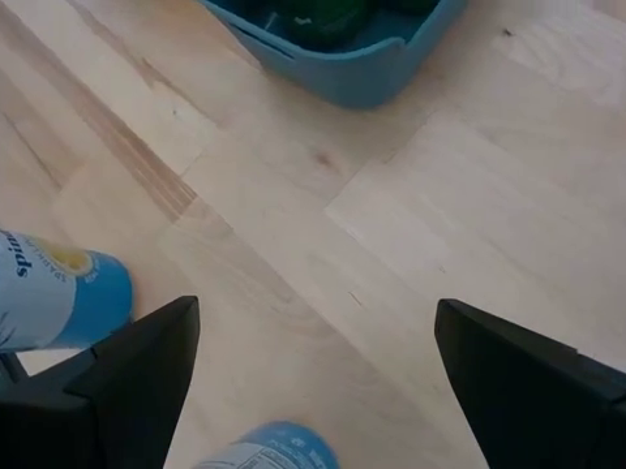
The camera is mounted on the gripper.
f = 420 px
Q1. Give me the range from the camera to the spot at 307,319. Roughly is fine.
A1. Looks like 0.25 meters.

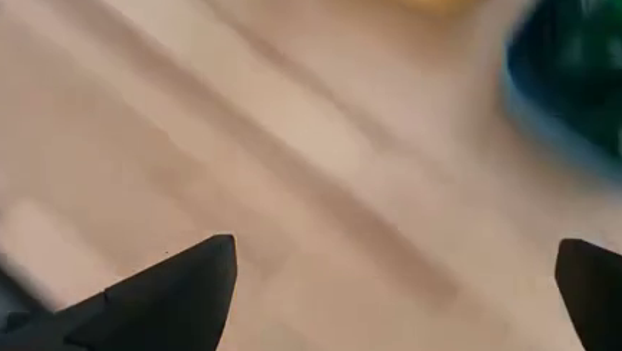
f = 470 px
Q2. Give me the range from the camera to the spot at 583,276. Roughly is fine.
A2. Looks like 0.09 meters.

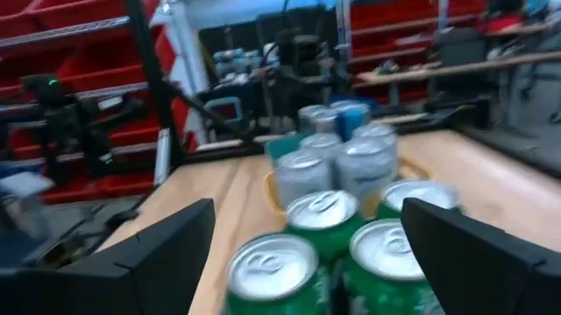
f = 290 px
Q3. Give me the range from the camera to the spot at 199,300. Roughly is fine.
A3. Looks like 0.32 meters.

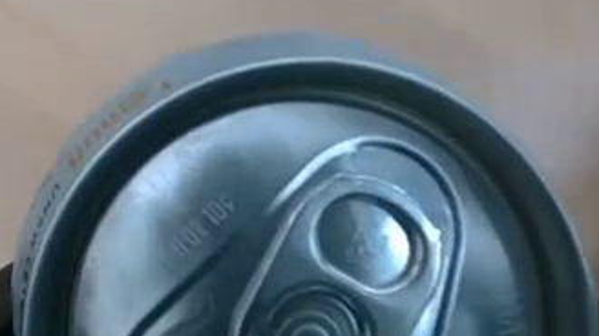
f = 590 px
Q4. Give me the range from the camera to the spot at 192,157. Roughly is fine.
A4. Looks like 0.06 meters.

